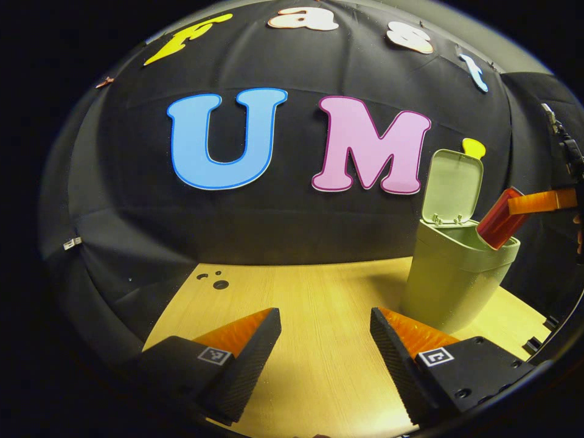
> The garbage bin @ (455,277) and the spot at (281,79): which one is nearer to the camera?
The garbage bin @ (455,277).
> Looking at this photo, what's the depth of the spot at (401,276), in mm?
561 millimeters.
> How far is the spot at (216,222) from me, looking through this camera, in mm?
567 millimeters.
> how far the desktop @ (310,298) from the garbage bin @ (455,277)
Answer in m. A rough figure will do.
0.38 meters.
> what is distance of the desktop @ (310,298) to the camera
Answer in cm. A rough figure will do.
50 centimeters.
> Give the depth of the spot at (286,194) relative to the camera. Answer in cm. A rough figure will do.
53 centimeters.
